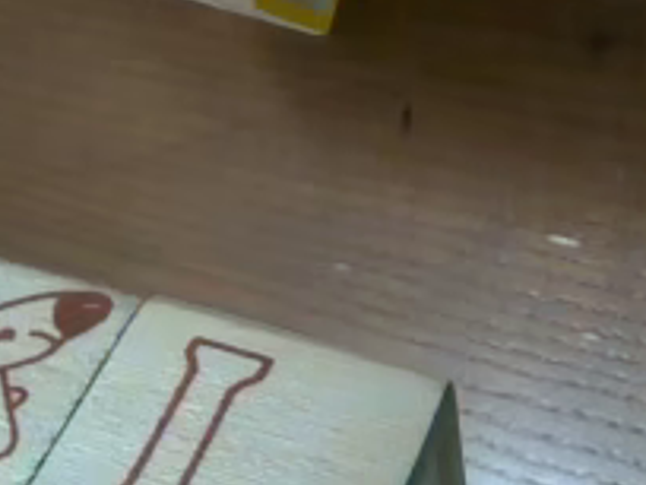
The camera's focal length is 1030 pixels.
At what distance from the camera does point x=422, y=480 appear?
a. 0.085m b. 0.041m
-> a.
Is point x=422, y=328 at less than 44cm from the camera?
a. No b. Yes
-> b.
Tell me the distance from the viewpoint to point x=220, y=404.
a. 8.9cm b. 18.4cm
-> a.
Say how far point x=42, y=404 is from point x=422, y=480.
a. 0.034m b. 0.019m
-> a.
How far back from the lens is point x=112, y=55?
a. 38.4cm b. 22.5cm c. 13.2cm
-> b.
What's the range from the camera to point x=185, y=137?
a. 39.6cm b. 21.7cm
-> b.
